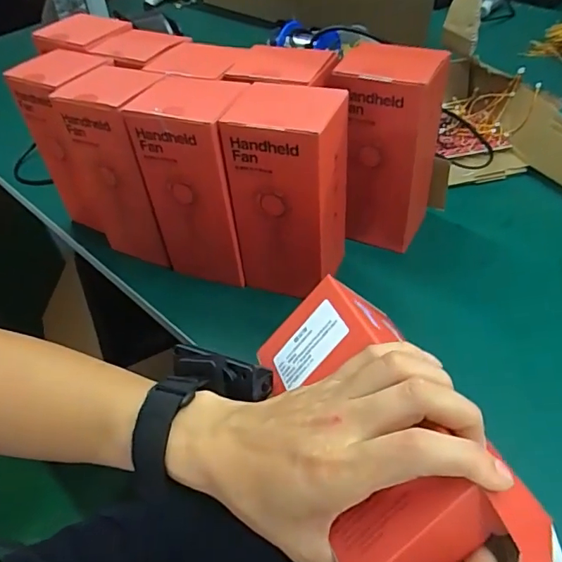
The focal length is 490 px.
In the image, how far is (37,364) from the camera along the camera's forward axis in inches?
12.76

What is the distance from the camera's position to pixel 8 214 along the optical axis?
1.372 meters

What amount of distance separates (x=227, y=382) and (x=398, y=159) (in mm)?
265

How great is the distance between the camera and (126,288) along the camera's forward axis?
527 millimetres

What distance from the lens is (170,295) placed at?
1.697ft

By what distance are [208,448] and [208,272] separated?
0.846ft

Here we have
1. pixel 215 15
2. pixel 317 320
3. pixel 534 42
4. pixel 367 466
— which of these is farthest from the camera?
pixel 215 15

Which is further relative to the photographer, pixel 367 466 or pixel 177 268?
pixel 177 268

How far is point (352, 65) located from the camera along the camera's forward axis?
1.409 feet

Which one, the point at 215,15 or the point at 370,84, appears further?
the point at 215,15

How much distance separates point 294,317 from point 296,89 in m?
0.195

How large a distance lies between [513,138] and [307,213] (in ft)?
1.207

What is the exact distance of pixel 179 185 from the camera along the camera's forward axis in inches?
17.19

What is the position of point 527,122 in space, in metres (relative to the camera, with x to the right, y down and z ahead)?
(0.306, -0.197, 0.609)

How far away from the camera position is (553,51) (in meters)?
0.813

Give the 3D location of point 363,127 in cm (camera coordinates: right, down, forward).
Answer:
(7.4, -13.8, 44.1)

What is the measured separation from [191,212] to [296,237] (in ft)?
0.339

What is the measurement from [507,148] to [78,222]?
0.538 m

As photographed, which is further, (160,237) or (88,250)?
(88,250)

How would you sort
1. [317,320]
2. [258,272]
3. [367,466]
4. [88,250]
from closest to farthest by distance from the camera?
1. [367,466]
2. [317,320]
3. [258,272]
4. [88,250]

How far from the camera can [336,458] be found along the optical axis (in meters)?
0.229

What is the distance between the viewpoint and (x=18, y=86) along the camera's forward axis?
18.67 inches

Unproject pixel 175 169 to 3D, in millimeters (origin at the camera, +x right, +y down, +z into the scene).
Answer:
(-91, -97, 424)
